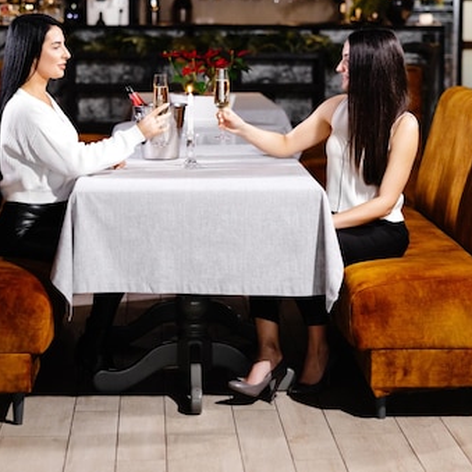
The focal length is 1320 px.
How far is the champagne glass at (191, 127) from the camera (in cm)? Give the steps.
Edge pixels: (189, 87), (191, 167)
Physical size ≈ 26.5 cm
Size in pixels = √((191 − 189)² + (167 − 87)²) = 80 px
Depth = focal length × physical size / size in pixels = 1320 × 26.5 / 80 = 437.2 cm
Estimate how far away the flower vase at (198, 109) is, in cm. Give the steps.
Edge pixels: (169, 101), (214, 101)
Physical size ≈ 19.2 cm
Size in pixels = 214 − 169 = 45 px
Depth = focal length × physical size / size in pixels = 1320 × 19.2 / 45 = 563.2 cm
